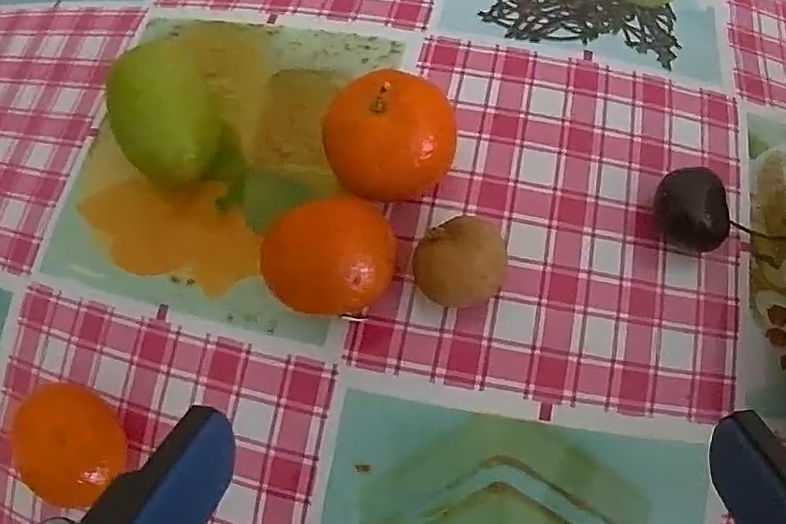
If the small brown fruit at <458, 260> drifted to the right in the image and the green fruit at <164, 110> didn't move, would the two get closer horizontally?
No.
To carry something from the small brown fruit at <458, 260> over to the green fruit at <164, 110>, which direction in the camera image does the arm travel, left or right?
Left.
